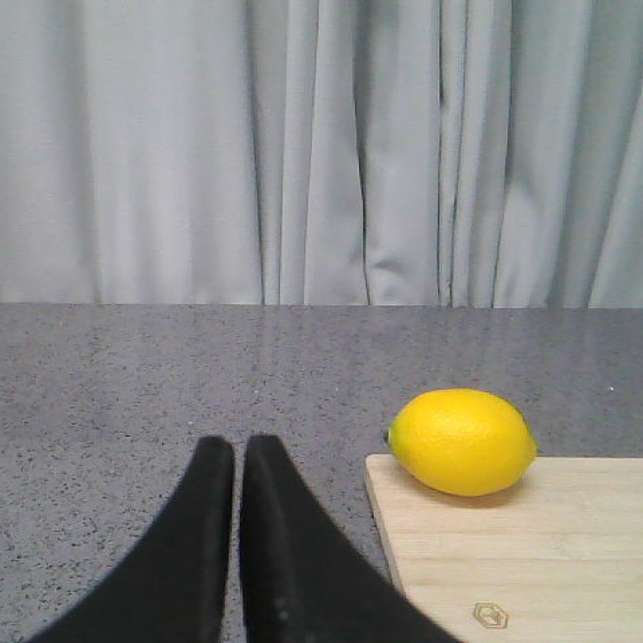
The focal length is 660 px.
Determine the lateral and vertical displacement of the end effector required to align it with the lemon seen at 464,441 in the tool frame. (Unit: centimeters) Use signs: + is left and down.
-14, 15
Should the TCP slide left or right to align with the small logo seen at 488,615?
right
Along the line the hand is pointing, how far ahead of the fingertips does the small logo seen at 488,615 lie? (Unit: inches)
6
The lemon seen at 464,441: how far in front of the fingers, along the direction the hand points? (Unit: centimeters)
24
